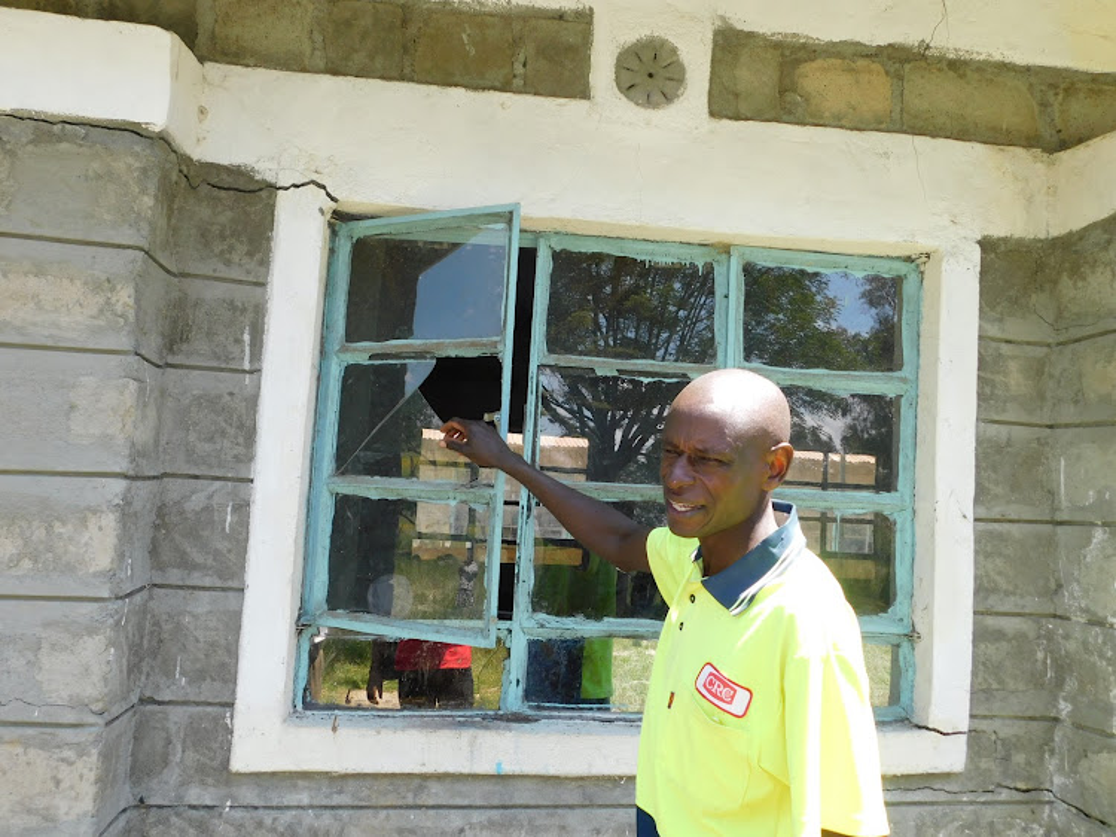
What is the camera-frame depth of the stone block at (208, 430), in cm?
249.2
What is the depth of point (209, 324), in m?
2.52
